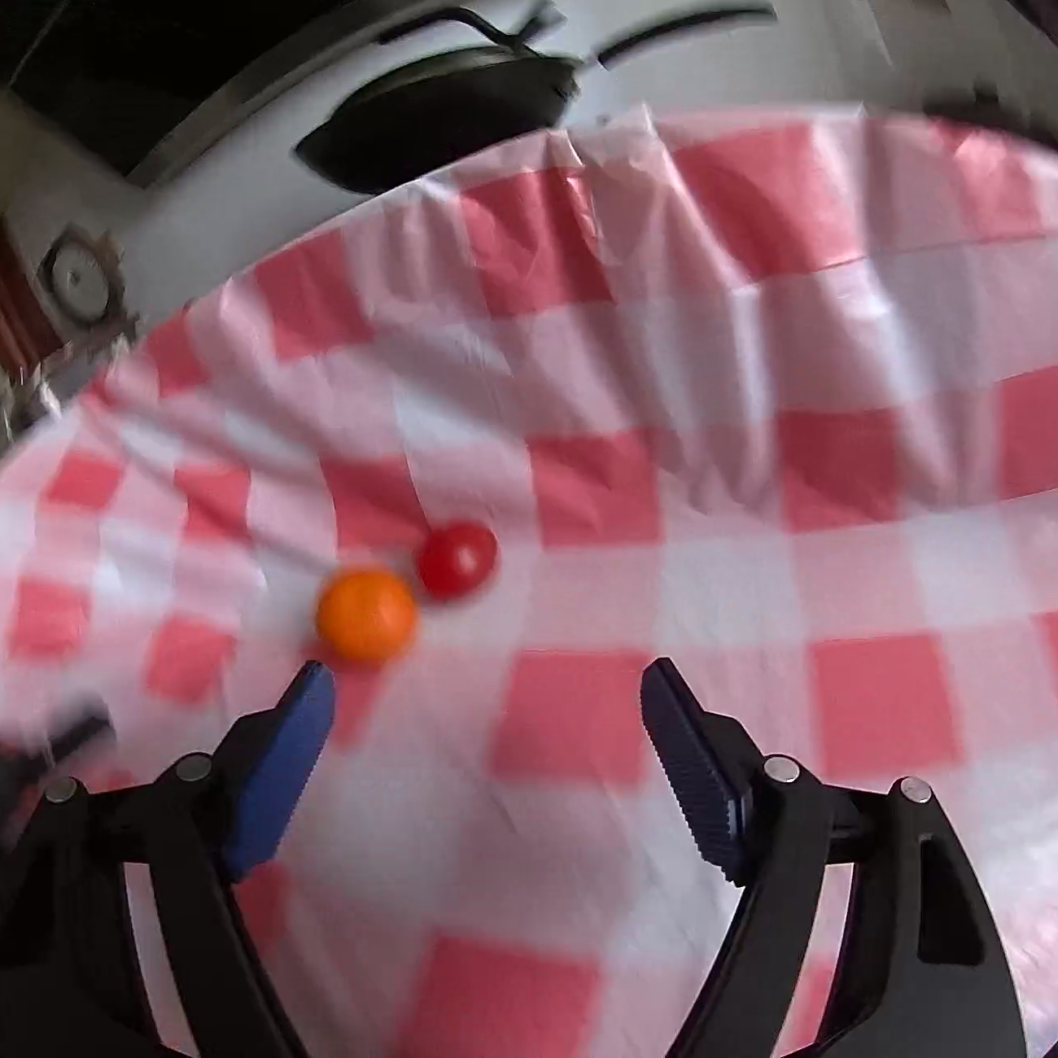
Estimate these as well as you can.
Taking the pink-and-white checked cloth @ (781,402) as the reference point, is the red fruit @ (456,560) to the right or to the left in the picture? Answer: left
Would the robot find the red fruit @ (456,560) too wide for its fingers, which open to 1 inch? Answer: Yes
